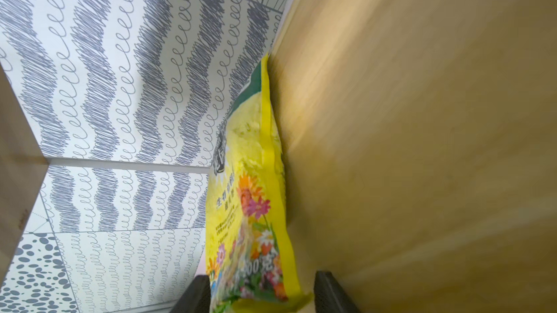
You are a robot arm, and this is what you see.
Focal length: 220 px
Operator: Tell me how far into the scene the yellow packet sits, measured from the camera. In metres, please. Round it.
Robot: 0.09 metres
